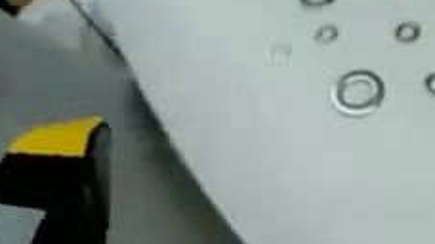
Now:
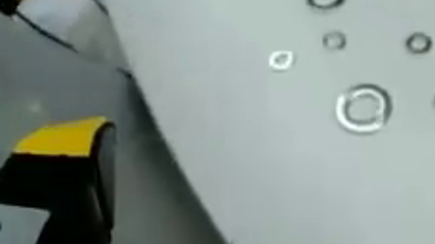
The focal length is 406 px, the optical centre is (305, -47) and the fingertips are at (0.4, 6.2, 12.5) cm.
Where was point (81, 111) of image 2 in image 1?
[76, 111]
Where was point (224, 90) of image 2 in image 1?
[223, 84]
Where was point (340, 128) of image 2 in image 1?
[335, 111]
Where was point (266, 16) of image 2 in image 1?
[261, 14]
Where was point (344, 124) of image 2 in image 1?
[339, 108]
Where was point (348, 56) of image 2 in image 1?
[340, 46]
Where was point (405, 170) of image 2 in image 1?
[400, 147]
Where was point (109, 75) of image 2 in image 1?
[107, 76]
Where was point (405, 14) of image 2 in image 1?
[393, 6]
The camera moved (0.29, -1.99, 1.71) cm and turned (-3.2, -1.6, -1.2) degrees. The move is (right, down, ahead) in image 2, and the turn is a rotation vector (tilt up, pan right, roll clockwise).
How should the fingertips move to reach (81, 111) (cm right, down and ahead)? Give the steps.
Same point in image 1: (76, 111)
Lens distortion: too large to triangulate
Estimated depth ≈ 25.2 cm
Right of the camera ≈ -16.8 cm
Down from the camera ≈ 11.8 cm
Offset = (right, down, depth) − fingertips = (-16.8, 11.8, 25.2) − (0.4, 6.2, 12.5) = (-17.2, 5.6, 12.7) cm
Would closing now pinch that exact spot? no
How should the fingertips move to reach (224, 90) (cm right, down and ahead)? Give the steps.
Same point in image 1: (223, 84)
Lens distortion: small
With the camera's turn undone = (223, 84) rotated by (3.2, 1.6, 1.2) degrees = (234, 57)
Parallax in y = 57 − 90 = -33 px
Pixels from centre = 57 − (-47) = 104 px
Depth = (focal length × move down − pixels from centre × move ahead) / parallax = (406 × (-1.99) − 104 × 1.71) / (-33) = (-807.94 − 177.84) / (-33) = -985.78 / (-33) = 29.9 cm
Right of the camera ≈ -6.4 cm
Down from the camera ≈ 10.7 cm
Offset = (right, down, depth) − fingertips = (-6.4, 10.7, 29.9) − (0.4, 6.2, 12.5) = (-6.8, 4.5, 17.4) cm
Would closing now pinch that exact spot? no
